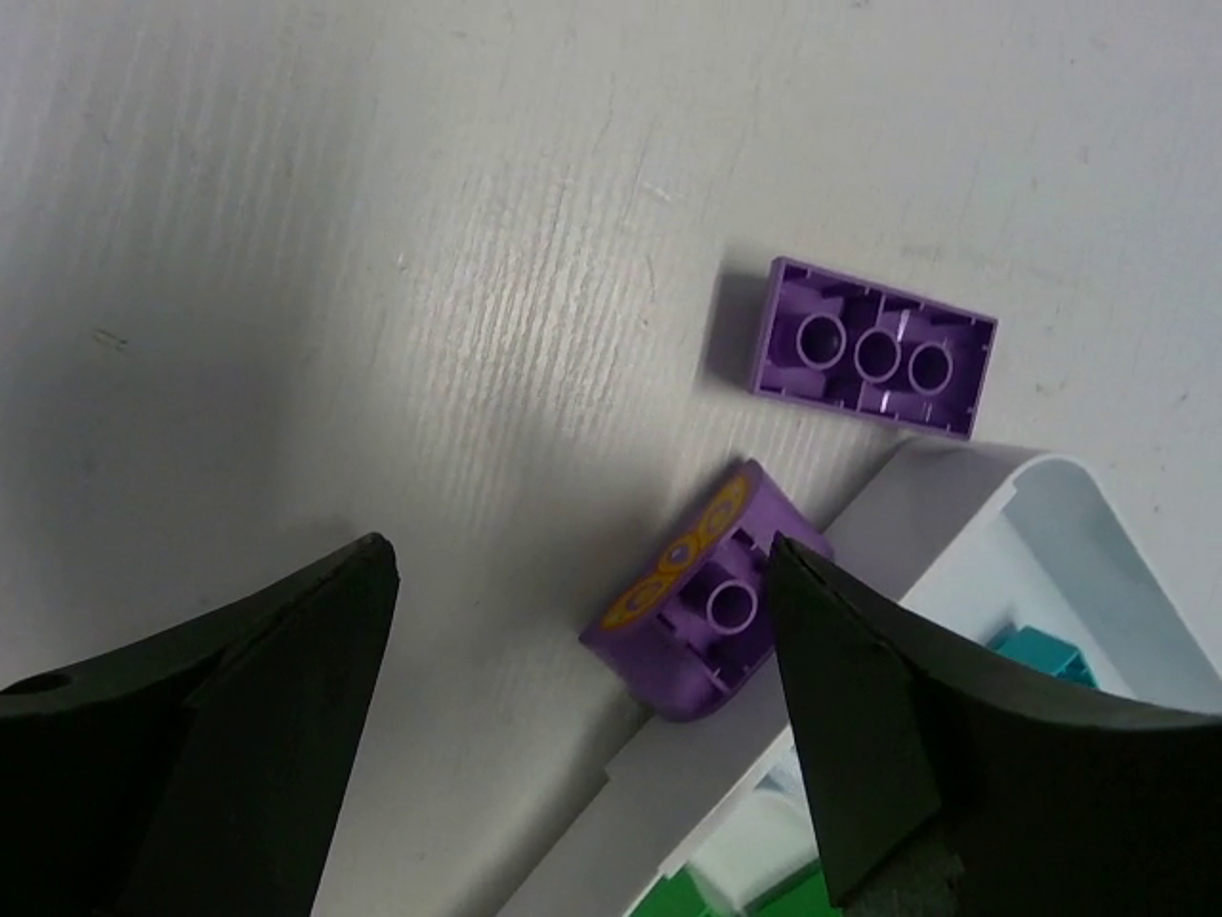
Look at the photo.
the purple brick seen at x=850, y=344, width
(A) 12.6cm (B) 4.8cm (C) 7.8cm (D) 3.0cm
Answer: D
How far into the scene is the purple brick seen at x=850, y=344, counting from the camera?
(A) 82.6cm (B) 8.2cm (C) 17.7cm (D) 38.3cm
Answer: C
